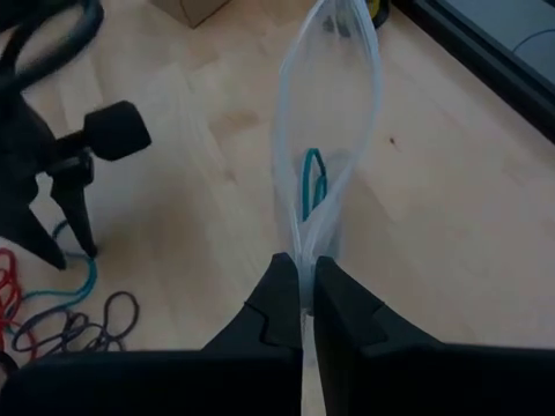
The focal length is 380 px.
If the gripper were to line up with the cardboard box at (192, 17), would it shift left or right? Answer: Left.
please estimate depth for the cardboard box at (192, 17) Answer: 15.8in.
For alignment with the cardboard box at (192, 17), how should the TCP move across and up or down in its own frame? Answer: Left by 3.4in; up by 4.2in.
